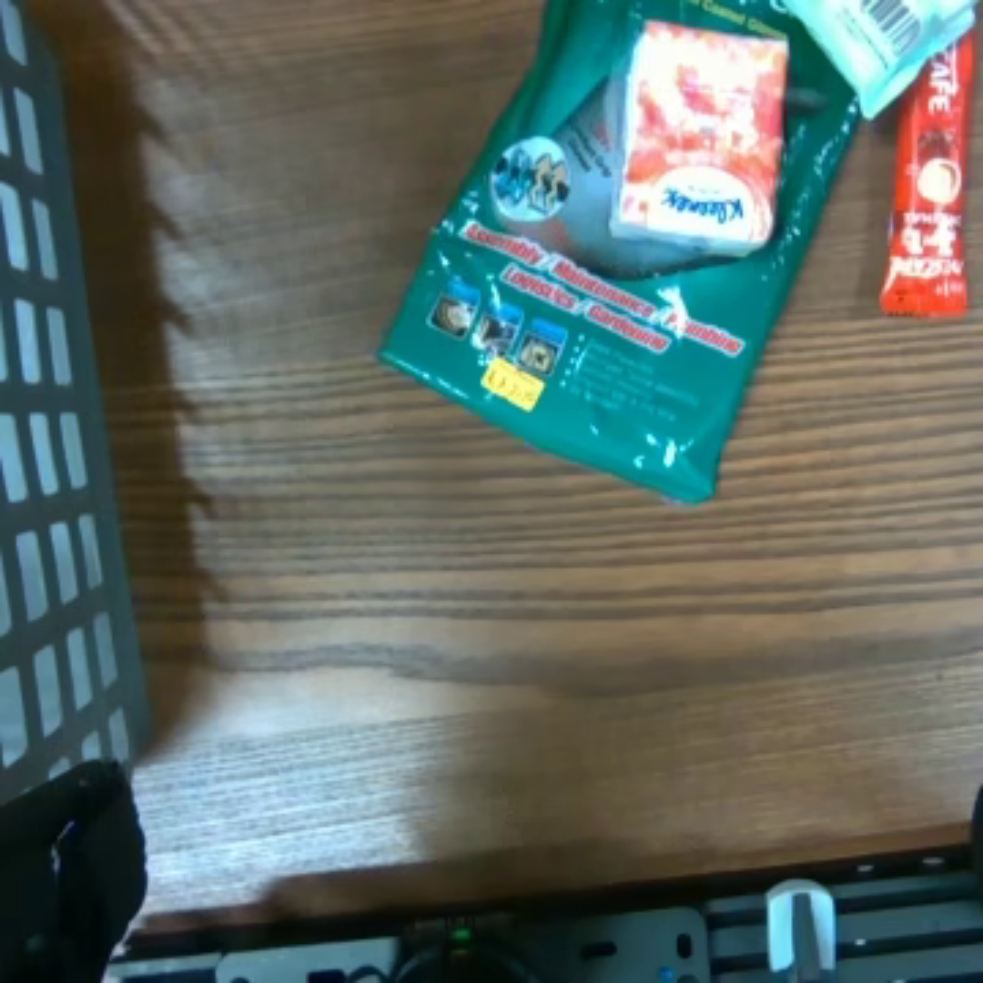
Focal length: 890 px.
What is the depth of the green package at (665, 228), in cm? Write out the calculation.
True span ≈ 12.6 cm
Edges: (479, 156), (792, 278)
Apparent span = sqrt((792 - 479)^2 + (278 - 156)^2) = 336 px
Distance = focal length * true span / apparent span = 890 * 12.6 / 336 = 33.4 cm
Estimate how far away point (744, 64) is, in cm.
31.0
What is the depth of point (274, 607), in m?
0.367
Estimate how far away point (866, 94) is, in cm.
31.5
